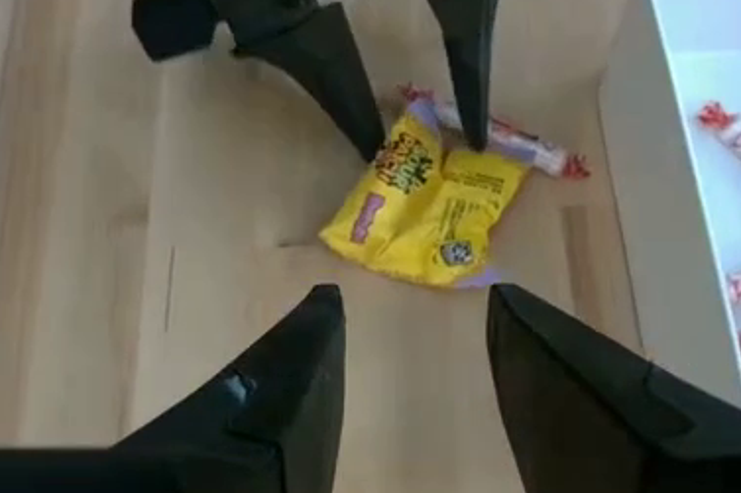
Does the left side of the frame lie nearer to the white bin near (x=732, y=36) than the right side does?

No

Going by the picture, should the white bin near (x=732, y=36) be shifted right or left to make it less off-centre?

Left

